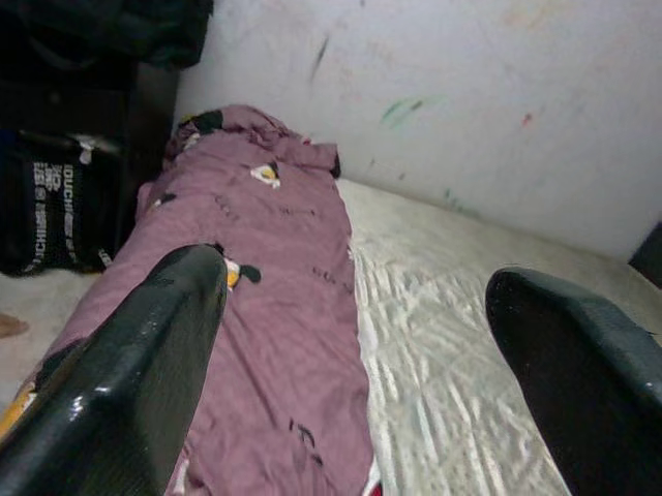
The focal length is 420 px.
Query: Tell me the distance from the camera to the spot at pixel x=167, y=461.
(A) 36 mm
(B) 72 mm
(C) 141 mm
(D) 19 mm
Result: (B) 72 mm
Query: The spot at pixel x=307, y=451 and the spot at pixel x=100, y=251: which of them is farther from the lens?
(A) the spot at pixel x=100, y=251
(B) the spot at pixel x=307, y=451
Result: (A) the spot at pixel x=100, y=251
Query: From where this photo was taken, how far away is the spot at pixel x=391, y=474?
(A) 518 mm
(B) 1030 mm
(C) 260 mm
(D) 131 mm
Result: (A) 518 mm
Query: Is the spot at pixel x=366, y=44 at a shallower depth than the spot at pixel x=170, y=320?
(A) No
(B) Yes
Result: (A) No
